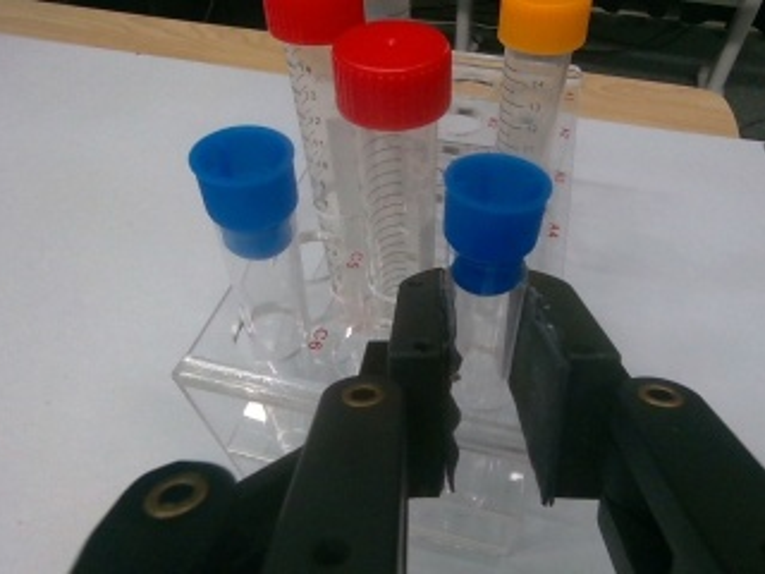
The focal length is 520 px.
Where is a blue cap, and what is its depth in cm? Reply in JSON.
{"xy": [242, 156], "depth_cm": 8.5}
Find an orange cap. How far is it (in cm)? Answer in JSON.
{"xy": [543, 25], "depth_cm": 11.7}
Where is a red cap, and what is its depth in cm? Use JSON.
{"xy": [393, 53], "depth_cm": 8.6}
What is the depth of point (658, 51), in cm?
169.3
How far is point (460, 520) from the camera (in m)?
0.14
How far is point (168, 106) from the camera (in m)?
0.31
